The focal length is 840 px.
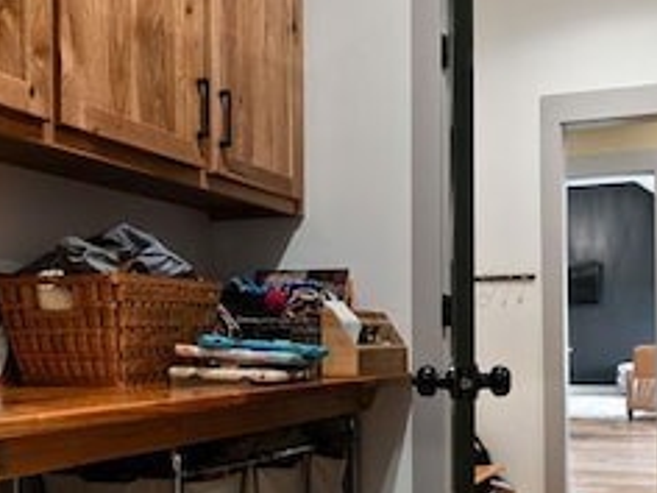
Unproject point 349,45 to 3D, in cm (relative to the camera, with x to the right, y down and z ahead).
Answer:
(7, -55, 245)

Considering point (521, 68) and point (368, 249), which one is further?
point (521, 68)

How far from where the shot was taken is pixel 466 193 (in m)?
1.36

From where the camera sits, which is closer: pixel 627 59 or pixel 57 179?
pixel 57 179

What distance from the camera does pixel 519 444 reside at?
3.71m

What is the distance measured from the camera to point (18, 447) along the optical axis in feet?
3.82

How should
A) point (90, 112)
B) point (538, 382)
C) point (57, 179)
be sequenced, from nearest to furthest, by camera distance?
point (90, 112), point (57, 179), point (538, 382)

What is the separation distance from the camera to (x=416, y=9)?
2.35 m

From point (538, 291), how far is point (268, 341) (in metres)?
2.08

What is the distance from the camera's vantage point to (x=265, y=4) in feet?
7.64

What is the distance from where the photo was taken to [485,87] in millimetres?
3954

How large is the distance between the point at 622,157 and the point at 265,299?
3.82m

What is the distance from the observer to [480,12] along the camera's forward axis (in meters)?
4.07

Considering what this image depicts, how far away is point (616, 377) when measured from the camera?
11628 mm

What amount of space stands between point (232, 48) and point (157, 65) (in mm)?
289

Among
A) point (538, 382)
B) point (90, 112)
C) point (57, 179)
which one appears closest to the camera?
point (90, 112)

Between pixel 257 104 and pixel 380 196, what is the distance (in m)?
0.40

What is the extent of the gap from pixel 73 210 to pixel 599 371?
36.4 ft

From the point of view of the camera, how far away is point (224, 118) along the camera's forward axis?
2119 millimetres

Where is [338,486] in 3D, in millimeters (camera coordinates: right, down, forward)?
(29, 634, 2158)

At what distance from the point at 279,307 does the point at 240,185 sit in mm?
337

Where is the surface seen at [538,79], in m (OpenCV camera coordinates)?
(0.98, -0.75, 3.90)
